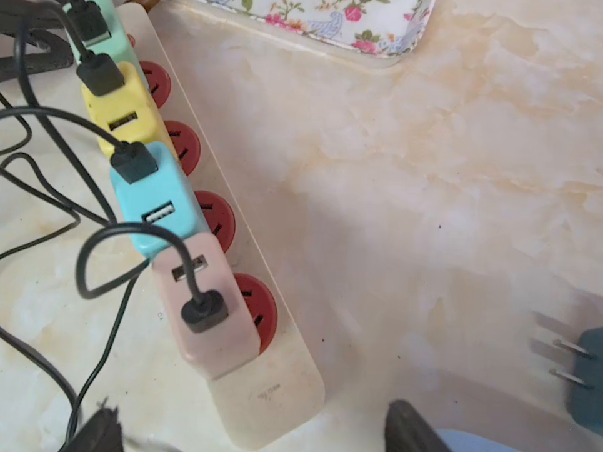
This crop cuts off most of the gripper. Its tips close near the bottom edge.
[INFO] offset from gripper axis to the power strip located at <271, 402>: Right 0.01 m, then down 0.06 m.
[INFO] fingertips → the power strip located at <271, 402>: 0.09 m.
